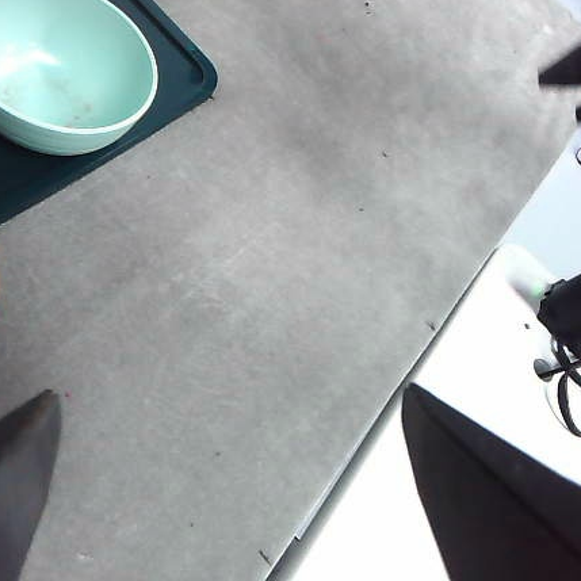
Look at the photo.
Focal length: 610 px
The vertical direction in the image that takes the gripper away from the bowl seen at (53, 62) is down.
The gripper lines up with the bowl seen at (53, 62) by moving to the left.
